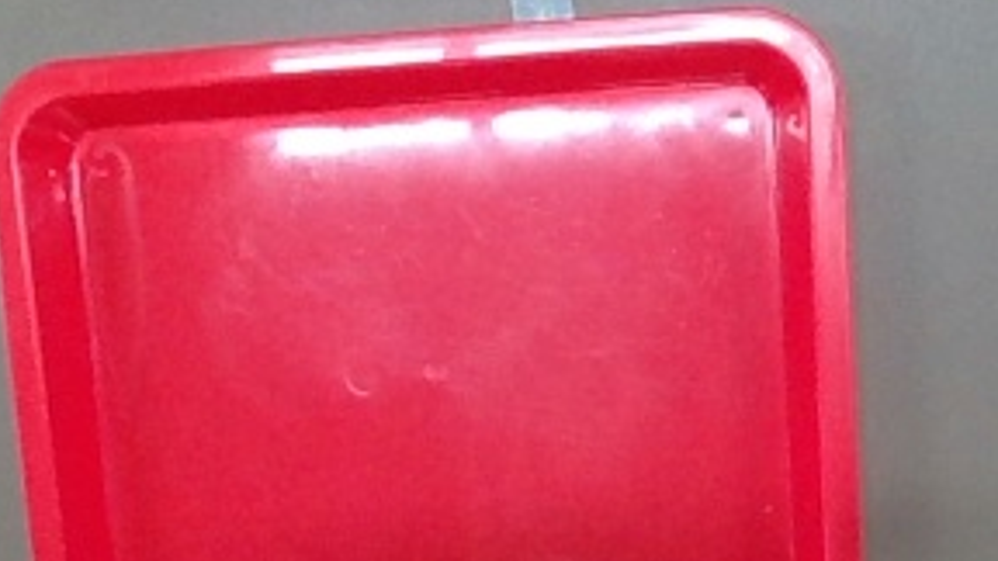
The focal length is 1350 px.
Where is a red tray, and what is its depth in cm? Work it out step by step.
Pixel: (438, 365)
Edge pixels: (15, 395), (849, 339)
Size in pixels = √((849 - 15)² + (395 - 339)²) = 836 px
Actual size ≈ 33.5 cm
Depth = focal length × actual size / size in pixels = 1350 × 33.5 / 836 = 54.1 cm
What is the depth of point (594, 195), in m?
0.547
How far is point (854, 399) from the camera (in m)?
0.533
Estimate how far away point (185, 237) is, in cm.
55.7
